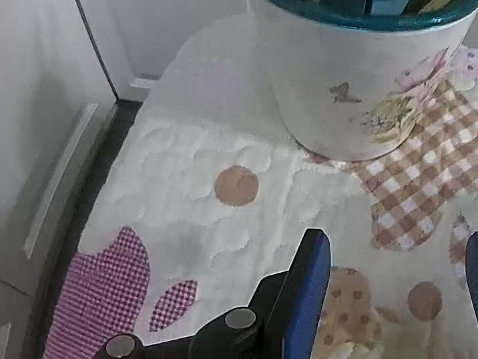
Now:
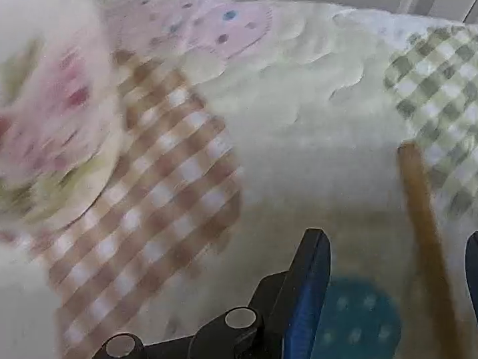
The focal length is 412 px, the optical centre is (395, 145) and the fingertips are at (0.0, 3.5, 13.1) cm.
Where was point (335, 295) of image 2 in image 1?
out of view
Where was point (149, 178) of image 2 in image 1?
[442, 136]
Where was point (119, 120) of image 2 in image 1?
[422, 102]
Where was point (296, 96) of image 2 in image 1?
out of view
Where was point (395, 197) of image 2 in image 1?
out of view
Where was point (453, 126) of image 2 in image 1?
out of view
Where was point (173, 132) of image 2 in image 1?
[452, 113]
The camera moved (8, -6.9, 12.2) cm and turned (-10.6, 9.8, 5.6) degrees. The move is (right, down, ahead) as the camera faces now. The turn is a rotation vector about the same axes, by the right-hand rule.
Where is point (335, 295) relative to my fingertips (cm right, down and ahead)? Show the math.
Match in image 1: out of view, so can't triangulate
Depth ≈ 14.7 cm
Right of the camera ≈ -2.3 cm
Down from the camera ≈ 5.7 cm
From the fingertips = (right, down, depth) − fingertips = (-2.3, 5.7, 14.7) − (0.0, 3.5, 13.1) = (-2.3, 2.2, 1.6) cm
If I closed now, would that point be between the fingertips? no
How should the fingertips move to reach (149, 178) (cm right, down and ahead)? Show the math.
Match in image 1: (442, 136)
Lens distortion: too large to triangulate
Depth ≈ 14.5 cm
Right of the camera ≈ -9.9 cm
Down from the camera ≈ 1.4 cm
From the fingertips = (right, down, depth) − fingertips = (-9.9, 1.4, 14.5) − (0.0, 3.5, 13.1) = (-9.9, -2.1, 1.4) cm
If I closed now, would that point be between the fingertips? no
